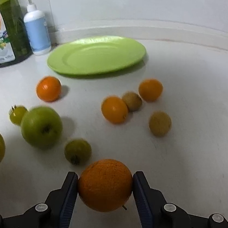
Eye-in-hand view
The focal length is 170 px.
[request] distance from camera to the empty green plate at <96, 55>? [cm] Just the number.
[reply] 37.1
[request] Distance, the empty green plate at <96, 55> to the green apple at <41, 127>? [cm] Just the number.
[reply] 25.7
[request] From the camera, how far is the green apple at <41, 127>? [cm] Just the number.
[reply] 16.6
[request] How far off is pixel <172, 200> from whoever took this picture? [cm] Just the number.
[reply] 13.7
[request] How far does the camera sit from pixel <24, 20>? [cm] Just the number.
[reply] 35.4
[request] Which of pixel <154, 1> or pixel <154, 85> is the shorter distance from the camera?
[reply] pixel <154, 85>
